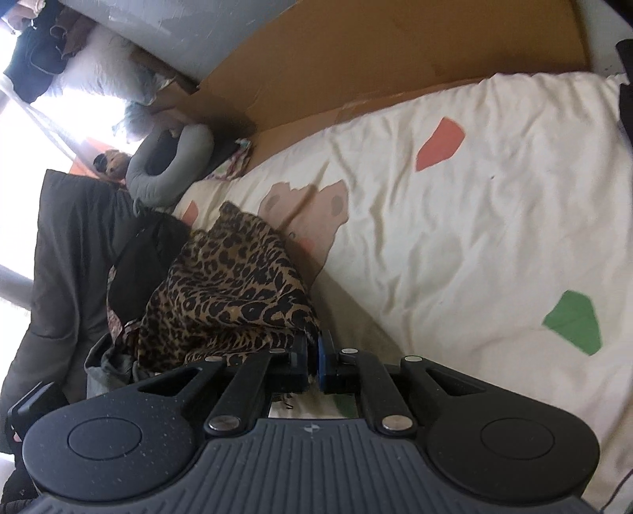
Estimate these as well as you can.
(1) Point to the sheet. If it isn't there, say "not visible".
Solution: (x=475, y=237)
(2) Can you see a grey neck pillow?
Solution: yes
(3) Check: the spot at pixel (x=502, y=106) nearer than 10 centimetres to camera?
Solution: no
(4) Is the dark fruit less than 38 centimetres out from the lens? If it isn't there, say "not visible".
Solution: not visible
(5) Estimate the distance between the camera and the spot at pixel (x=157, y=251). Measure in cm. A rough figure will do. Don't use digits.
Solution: fifty-nine centimetres
